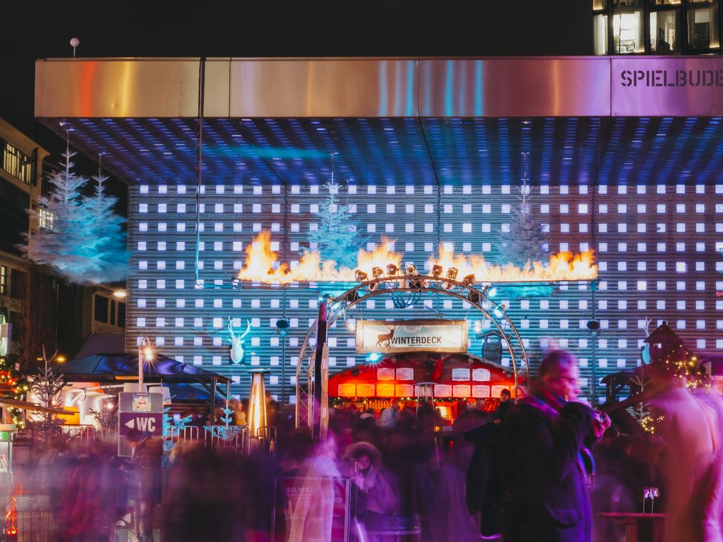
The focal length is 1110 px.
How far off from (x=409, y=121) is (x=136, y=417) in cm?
1407

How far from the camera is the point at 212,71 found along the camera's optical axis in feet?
84.6

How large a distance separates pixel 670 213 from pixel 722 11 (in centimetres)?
3589

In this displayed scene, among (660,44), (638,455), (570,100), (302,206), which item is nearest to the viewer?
(638,455)

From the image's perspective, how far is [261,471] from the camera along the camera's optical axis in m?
10.0

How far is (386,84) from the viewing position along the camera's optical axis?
25.5 metres

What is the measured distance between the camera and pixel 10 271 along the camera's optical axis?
72.0m

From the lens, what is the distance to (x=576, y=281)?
26149 millimetres

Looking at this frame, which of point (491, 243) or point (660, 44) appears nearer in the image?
point (491, 243)

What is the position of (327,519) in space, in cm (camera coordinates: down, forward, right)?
(217, 972, -29)

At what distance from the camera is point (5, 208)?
77.8 m

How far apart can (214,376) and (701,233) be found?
42.7ft

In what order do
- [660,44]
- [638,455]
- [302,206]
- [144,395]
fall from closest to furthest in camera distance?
[638,455], [144,395], [302,206], [660,44]

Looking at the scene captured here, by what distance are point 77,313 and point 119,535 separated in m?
69.0

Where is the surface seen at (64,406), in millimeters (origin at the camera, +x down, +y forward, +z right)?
(3114, 25880, -6785)

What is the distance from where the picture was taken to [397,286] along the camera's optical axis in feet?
77.0

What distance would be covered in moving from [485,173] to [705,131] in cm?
571

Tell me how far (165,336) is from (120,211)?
11479mm

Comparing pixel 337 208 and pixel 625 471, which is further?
pixel 337 208

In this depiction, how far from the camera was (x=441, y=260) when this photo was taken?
27669mm

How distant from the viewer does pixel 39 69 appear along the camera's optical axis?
26291mm

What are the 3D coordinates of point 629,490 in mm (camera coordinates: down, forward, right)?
(2349, 11799, 2866)

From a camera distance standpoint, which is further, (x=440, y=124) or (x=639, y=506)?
(x=440, y=124)
